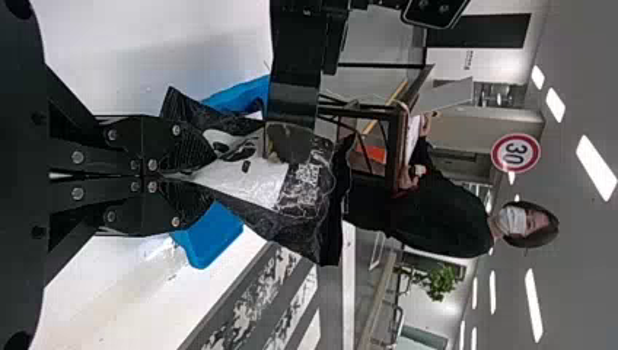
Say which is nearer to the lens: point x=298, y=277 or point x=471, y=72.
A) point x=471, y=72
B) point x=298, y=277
B)
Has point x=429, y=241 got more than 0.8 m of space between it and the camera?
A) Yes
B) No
A)
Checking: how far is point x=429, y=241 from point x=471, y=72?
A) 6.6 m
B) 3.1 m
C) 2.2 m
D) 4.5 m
D)
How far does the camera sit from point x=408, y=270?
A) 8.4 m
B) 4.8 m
A)
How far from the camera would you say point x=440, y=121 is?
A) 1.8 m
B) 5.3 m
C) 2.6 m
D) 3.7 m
D)
